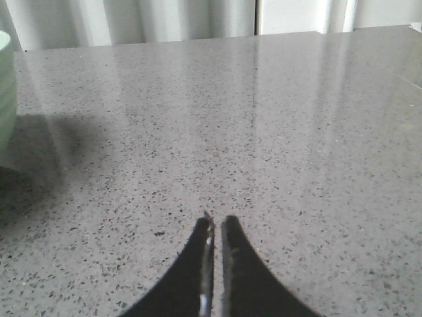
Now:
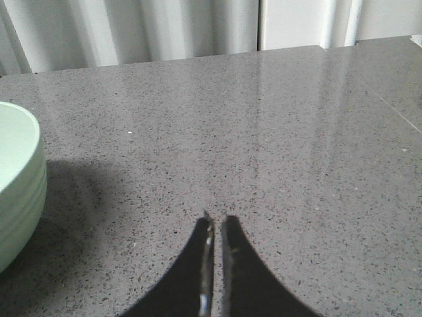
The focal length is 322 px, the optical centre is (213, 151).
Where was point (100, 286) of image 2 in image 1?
[69, 217]
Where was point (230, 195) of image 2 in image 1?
[223, 141]
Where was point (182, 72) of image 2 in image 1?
[177, 50]
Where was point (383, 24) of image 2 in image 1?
[381, 12]
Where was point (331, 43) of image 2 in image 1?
[330, 28]
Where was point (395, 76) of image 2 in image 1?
[396, 52]
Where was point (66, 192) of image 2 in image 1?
[42, 139]
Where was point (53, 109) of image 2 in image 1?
[39, 76]
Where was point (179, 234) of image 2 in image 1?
[164, 173]
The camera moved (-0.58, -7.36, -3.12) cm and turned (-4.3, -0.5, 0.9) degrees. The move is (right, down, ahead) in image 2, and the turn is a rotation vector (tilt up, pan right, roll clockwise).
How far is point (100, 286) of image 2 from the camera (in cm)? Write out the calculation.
In image 1: (69, 217)
Lens distortion: small
With the camera's turn undone = (69, 217) rotated by (4.3, 0.5, -0.9) degrees = (75, 194)
Disparity in y = 194 - 286 = -92 px
Pixels from centre = 194 - 151 = 43 px
Depth = (focal length * move down - pixels from centre * move ahead) / disparity = (322 * (-7.36) - 43 * (-3.12)) / (-92) = (-2369.92 - (-134.16)) / (-92) = -2235.76 / (-92) = 24.3 cm
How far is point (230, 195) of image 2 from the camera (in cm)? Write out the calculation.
In image 1: (223, 141)
Lens distortion: small
With the camera's turn undone = (223, 141) rotated by (4.3, 0.5, -0.9) degrees = (226, 117)
Disparity in y = 117 - 195 = -78 px
Pixels from centre = 117 - 151 = -34 px
Depth = (focal length * move down - pixels from centre * move ahead) / disparity = (322 * (-7.36) - (-34) * (-3.12)) / (-78) = (-2369.92 - 106.08) / (-78) = -2476 / (-78) = 31.7 cm
